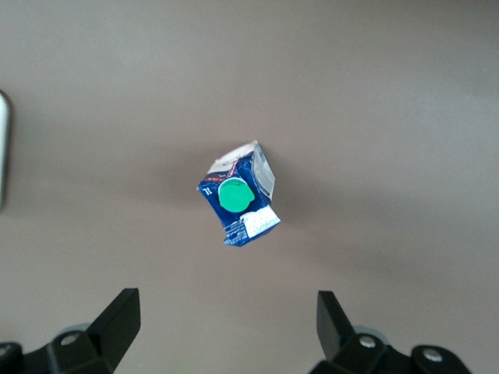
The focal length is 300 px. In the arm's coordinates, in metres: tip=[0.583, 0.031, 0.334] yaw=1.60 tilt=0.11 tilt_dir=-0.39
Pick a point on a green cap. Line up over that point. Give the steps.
Green cap: pixel (236, 195)
Where the gripper would land: (245, 217)
Gap right in the picture ≈ -0.008 m
Gap up in the picture ≈ 0.024 m
Picture right, in the arm's axes = (cos(yaw), sin(yaw)) = (cos(1.60), sin(1.60)) = (-0.029, 1.000)
Picture up, in the arm's axes = (-sin(yaw), cos(yaw)) = (-1.000, -0.029)
Move = gap right × picture right + gap up × picture up = -0.008 × (-0.029, 1.000) + 0.024 × (-1.000, -0.029) = (-0.024, -0.009) m
Goal = tip + move = (0.583, 0.031) + (-0.024, -0.009) = (0.559, 0.022) m
Length of the move = √((-0.024)² + (-0.009)²) = 0.026 m
Lined up already (within 0.02 m)? 0.026 ≥ 0.02, so no
